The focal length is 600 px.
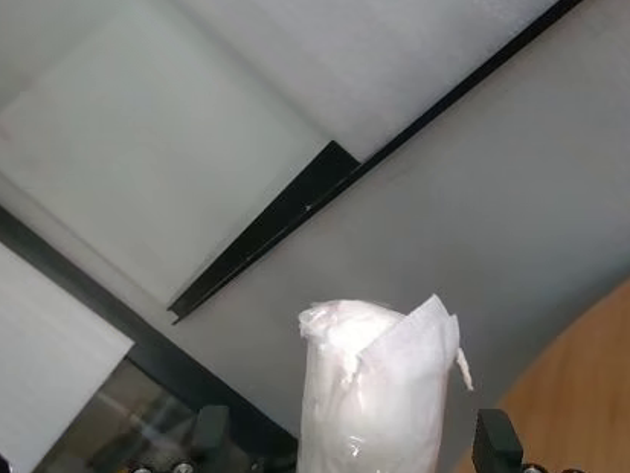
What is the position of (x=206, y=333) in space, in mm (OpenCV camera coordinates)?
(-346, 311, 1916)

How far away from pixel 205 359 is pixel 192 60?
1580 millimetres

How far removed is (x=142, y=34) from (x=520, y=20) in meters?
0.527

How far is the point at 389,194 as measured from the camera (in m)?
0.795

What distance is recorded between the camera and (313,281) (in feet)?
3.731

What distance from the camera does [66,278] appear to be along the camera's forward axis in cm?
218.6

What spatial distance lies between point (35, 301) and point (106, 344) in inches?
11.56

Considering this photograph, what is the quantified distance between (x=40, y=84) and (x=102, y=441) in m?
2.357

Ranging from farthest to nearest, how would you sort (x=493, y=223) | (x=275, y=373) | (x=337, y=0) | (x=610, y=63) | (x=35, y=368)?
(x=35, y=368)
(x=275, y=373)
(x=493, y=223)
(x=337, y=0)
(x=610, y=63)

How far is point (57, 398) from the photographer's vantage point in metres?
2.134

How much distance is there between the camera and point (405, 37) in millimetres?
561

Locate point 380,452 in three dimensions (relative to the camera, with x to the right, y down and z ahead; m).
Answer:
(0.019, 0.064, 0.175)

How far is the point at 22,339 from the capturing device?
213.2 centimetres

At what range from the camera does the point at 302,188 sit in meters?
0.884

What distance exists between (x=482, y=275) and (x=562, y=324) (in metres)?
0.121

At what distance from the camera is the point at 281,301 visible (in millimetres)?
1321

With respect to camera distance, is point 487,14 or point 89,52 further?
point 89,52

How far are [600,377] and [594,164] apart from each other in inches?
7.93

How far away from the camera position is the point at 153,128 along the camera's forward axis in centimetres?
101.6

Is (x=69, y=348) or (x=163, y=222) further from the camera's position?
(x=69, y=348)

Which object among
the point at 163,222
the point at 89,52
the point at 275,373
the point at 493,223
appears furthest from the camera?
the point at 275,373

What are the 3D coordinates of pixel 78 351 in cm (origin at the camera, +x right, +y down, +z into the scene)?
(-86.9, 42.4, 218.5)

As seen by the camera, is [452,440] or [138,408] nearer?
[452,440]
